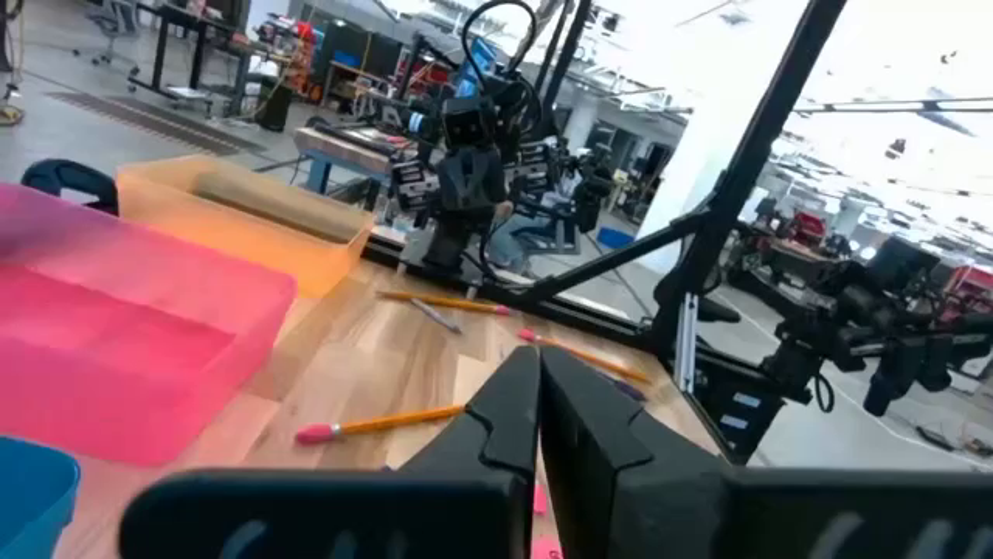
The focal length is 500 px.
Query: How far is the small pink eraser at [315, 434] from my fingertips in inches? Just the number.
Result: 11.7
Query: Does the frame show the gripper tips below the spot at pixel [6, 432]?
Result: no
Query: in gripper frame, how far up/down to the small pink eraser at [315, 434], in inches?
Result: down 6.5
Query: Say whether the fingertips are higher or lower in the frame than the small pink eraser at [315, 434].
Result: higher
